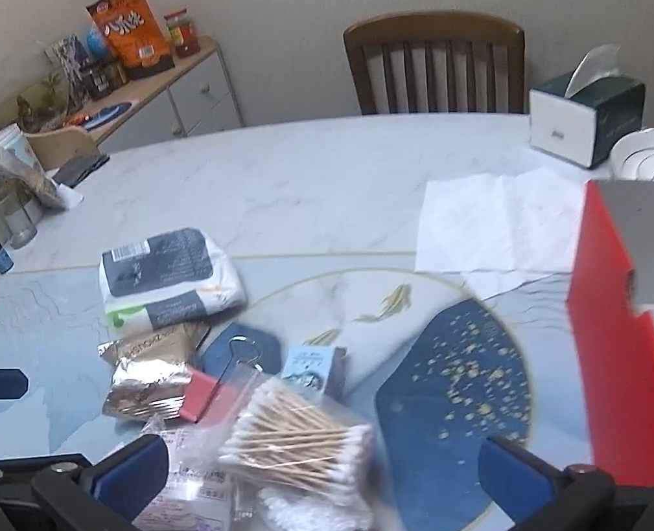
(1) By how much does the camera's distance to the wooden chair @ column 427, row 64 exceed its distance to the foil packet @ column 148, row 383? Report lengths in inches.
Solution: 33.4 inches.
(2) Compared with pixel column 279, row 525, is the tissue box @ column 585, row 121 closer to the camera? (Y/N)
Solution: N.
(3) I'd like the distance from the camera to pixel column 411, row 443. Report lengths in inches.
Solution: 10.8 inches.
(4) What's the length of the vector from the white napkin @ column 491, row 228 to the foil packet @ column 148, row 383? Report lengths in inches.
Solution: 12.2 inches.
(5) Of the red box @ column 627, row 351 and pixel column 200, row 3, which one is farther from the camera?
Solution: Pixel column 200, row 3.
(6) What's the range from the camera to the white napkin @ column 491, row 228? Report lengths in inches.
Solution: 16.2 inches.
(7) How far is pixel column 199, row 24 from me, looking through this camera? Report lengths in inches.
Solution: 47.9 inches.
